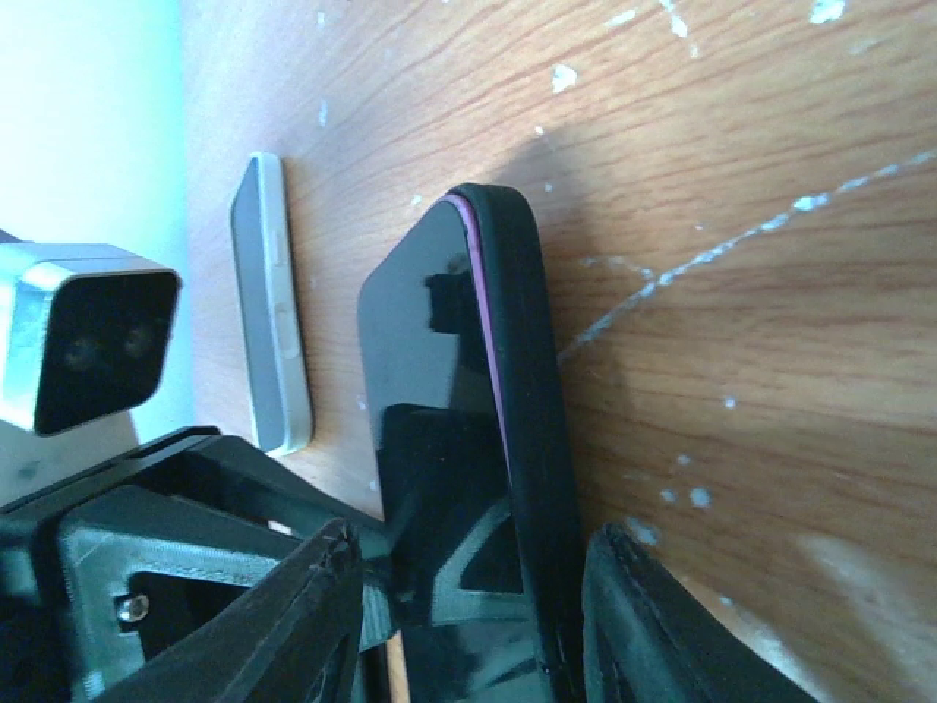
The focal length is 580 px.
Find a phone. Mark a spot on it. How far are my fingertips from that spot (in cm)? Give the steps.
Where the fingertips would meet: pixel (476, 544), depth ≈ 9.6 cm
Phone: pixel (281, 409), depth ≈ 26.4 cm
Ahead = object depth - fingertip depth = 26.4 - 9.6 = 16.8 cm
Right of the fingertips ≈ -8.7 cm
Down from the fingertips ≈ -0.5 cm
Total distance = √(ahead² + right² + down²) = √(16.8² + (-8.7)² + (-0.5)²) = 18.9 cm
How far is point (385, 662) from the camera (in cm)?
20.7
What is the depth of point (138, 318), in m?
0.157
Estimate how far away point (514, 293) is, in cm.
10.2
